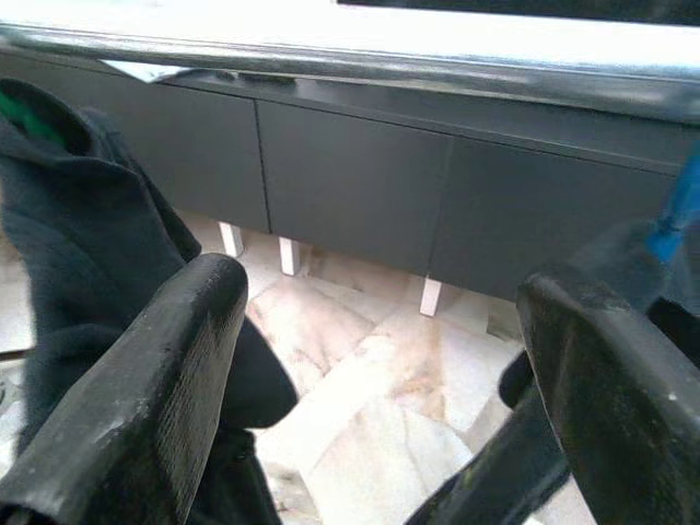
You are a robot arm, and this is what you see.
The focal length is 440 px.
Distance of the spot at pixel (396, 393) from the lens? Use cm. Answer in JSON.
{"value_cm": 94.3}
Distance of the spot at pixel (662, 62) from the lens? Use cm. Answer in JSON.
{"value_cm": 9.5}
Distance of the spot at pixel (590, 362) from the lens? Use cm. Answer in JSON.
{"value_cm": 7.0}
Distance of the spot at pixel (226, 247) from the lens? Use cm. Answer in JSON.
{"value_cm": 124.6}
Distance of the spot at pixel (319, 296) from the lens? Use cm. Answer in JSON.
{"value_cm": 115.2}
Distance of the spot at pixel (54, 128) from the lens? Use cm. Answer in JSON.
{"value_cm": 17.2}
